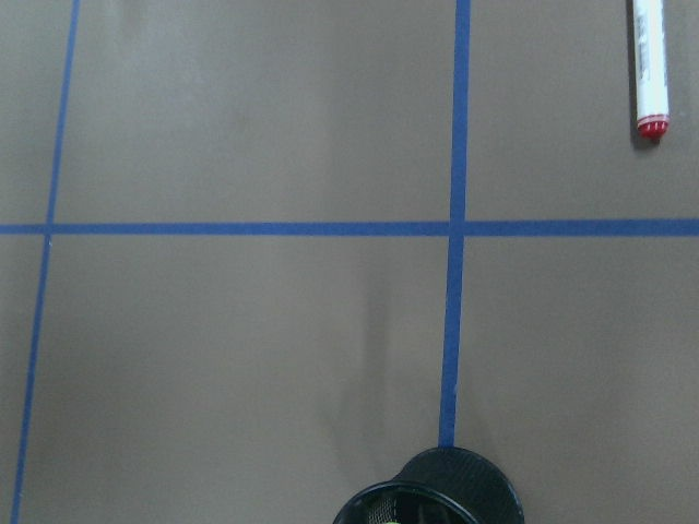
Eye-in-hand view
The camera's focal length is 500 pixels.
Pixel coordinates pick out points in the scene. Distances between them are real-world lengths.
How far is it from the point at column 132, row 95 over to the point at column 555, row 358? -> 0.506 m
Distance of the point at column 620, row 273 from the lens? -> 0.343 m
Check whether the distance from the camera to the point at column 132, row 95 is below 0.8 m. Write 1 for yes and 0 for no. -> 1
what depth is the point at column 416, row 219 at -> 0.409 m
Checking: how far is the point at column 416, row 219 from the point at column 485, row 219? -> 0.055 m
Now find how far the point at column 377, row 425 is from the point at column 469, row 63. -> 0.302 m
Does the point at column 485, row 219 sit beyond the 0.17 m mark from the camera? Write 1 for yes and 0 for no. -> 1
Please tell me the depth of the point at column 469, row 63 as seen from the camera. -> 0.416 m
